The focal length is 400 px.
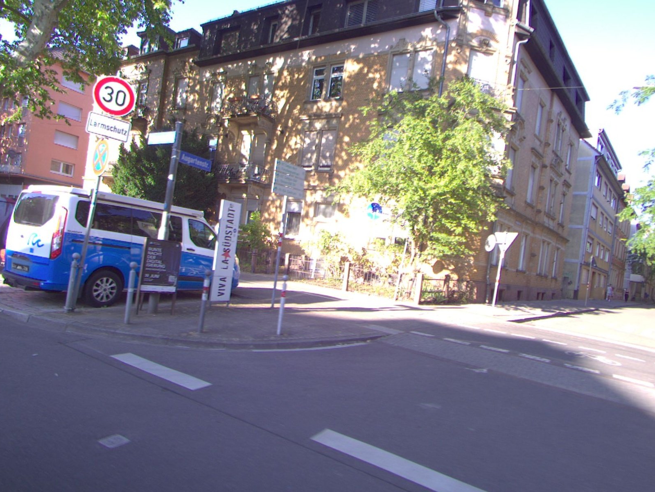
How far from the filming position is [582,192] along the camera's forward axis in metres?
32.9

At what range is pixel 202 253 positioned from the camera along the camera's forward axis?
9.58 m

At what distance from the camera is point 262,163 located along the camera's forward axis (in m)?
23.3

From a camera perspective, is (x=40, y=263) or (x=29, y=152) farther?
(x=29, y=152)

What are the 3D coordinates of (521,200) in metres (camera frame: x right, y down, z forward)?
(9.93, -2.24, 20.35)

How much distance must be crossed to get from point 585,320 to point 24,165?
1872 inches

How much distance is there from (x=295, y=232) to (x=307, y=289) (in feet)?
24.7

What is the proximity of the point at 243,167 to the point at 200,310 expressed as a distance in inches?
596

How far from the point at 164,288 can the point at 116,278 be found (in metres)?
1.24

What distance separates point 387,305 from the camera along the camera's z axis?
1313 centimetres

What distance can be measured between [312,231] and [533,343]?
13.5 metres

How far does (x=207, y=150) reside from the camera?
79.5 ft

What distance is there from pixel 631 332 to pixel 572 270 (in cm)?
1923

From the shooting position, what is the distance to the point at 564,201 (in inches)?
1075

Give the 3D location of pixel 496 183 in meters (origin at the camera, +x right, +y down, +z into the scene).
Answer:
(7.00, -2.48, 16.48)

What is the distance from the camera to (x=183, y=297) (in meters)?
10.2

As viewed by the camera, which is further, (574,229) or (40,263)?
(574,229)

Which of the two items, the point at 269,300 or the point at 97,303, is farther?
the point at 269,300

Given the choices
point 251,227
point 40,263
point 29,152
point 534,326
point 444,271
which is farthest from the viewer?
point 29,152

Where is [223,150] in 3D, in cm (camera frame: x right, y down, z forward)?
(-627, -554, 2495)

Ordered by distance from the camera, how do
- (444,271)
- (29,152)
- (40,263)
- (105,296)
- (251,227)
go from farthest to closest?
(29,152), (251,227), (444,271), (105,296), (40,263)

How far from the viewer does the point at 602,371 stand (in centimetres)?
665

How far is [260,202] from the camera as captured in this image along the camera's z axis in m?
22.7
